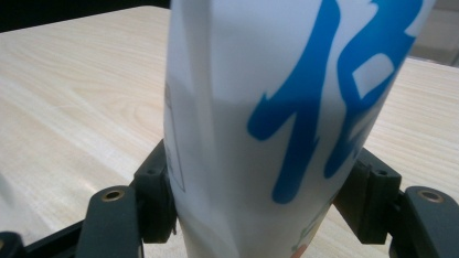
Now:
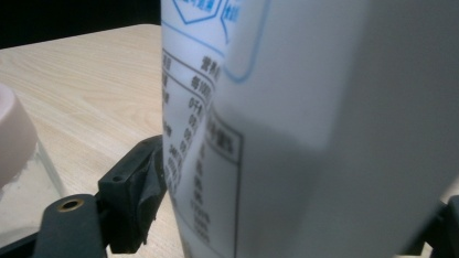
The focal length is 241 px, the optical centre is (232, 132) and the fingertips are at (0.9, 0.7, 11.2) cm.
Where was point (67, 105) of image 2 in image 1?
[56, 97]
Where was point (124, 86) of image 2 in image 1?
[116, 76]
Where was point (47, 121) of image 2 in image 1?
[34, 115]
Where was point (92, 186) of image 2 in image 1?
[72, 190]
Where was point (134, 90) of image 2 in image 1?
[126, 81]
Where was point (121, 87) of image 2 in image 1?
[114, 77]
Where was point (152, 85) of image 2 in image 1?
[146, 75]
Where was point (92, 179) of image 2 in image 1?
[72, 181]
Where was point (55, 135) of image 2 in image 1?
[40, 130]
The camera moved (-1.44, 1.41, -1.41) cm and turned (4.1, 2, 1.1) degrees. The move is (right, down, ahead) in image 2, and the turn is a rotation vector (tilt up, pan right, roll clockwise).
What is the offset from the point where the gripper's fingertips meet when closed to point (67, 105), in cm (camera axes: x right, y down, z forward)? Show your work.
Same point in image 1: (56, 97)
Lens distortion: small
Corrected for the turn = (56, 97) rotated by (-4.1, -2, -1.1) degrees = (44, 117)
Shift in x = 44 - 67 = -23 px
Pixels from centre = 44 - 232 = -188 px
Depth = (focal length * move right - pixels from centre * move ahead) / shift = (241 * (-1.44) - (-188) * (-1.41)) / (-23) = (-347.04 - 265.08) / (-23) = -612.12 / (-23) = 26.6 cm
Right of the camera ≈ -18.4 cm
Down from the camera ≈ -3.0 cm
From the fingertips = (right, down, depth) - fingertips = (-18.4, -3.0, 26.6) - (0.9, 0.7, 11.2) = (-19.3, -3.7, 15.4) cm
Between the fingers? no
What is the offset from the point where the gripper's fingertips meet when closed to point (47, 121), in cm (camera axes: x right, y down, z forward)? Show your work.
Same point in image 1: (34, 115)
Lens distortion: small
Corrected for the turn = (34, 115) rotated by (-4.1, -2, -1.1) degrees = (20, 136)
Shift in x = 20 - 47 = -27 px
Pixels from centre = 20 - 232 = -212 px
Depth = (focal length * move right - pixels from centre * move ahead) / shift = (241 * (-1.44) - (-212) * (-1.41)) / (-27) = (-347.04 - 298.92) / (-27) = -645.96 / (-27) = 23.9 cm
Right of the camera ≈ -18.5 cm
Down from the camera ≈ -1.0 cm
From the fingertips = (right, down, depth) - fingertips = (-18.5, -1.0, 23.9) - (0.9, 0.7, 11.2) = (-19.4, -1.7, 12.7) cm
Between the fingers? no
